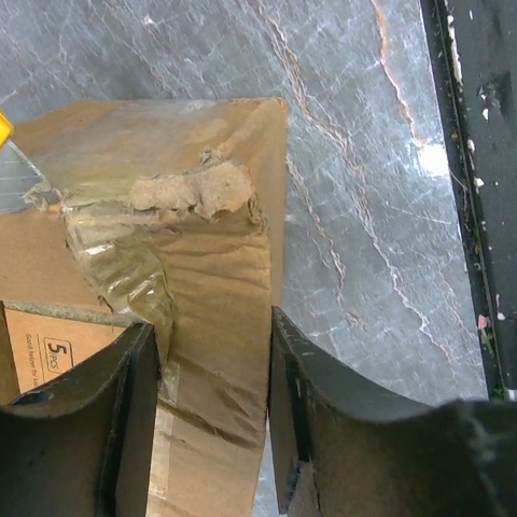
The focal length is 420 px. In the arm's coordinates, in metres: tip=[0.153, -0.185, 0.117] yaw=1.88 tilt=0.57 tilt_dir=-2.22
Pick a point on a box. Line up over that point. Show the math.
Box: pixel (163, 236)
Where the gripper would land: (213, 312)
Gap right in the image ≈ -0.002 m
Gap up in the image ≈ 0.040 m
Image right, in the arm's axes = (cos(yaw), sin(yaw)) = (cos(1.88), sin(1.88)) = (-0.304, 0.953)
Image up, in the arm's axes = (-sin(yaw), cos(yaw)) = (-0.953, -0.304)
Move = gap right × image right + gap up × image up = -0.002 × (-0.304, 0.953) + 0.040 × (-0.953, -0.304) = (-0.038, -0.014) m
Goal = tip + move = (0.153, -0.185) + (-0.038, -0.014) = (0.115, -0.199) m
Length of the move = √((-0.038)² + (-0.014)²) = 0.040 m
Lined up before moving (within 0.02 m)? 0.040 ≥ 0.02, so no
